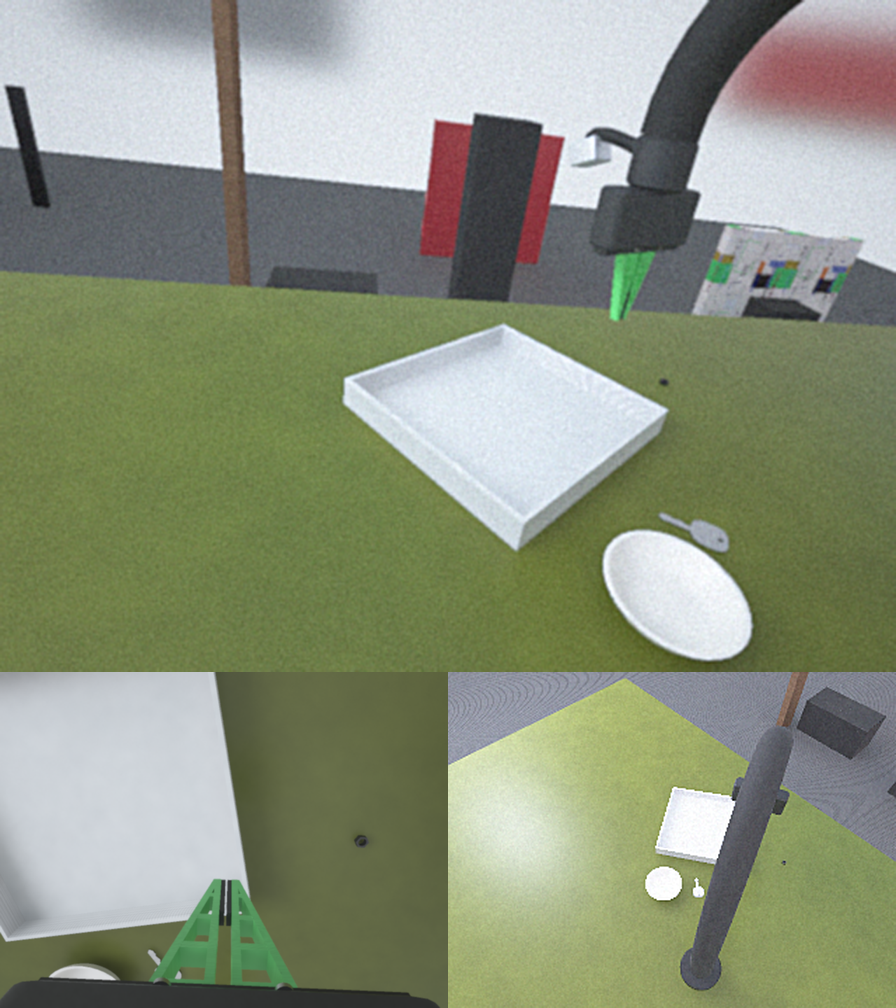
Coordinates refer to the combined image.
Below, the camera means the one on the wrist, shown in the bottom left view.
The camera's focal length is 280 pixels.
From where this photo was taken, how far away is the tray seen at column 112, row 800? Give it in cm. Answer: 23.7 cm.
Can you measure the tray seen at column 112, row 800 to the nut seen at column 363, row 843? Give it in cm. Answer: 22.0 cm.
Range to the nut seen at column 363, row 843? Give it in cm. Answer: 24.7 cm.
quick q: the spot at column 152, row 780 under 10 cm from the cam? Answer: Nope.
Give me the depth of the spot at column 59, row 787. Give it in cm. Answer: 23.4 cm.
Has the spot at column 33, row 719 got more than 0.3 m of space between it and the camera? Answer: Nope.
